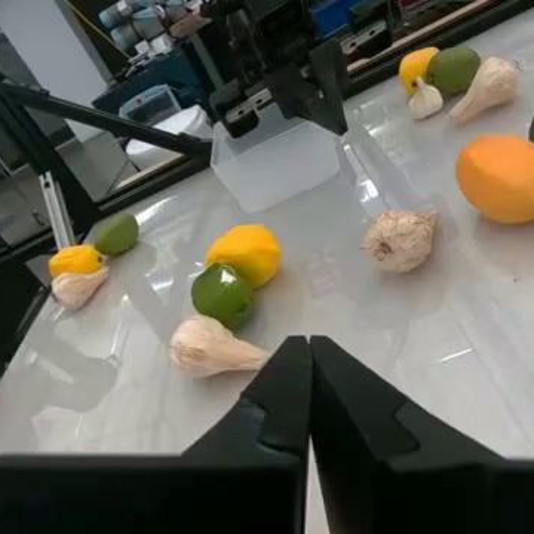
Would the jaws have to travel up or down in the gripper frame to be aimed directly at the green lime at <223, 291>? Down.
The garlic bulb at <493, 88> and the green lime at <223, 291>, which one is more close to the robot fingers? The green lime.
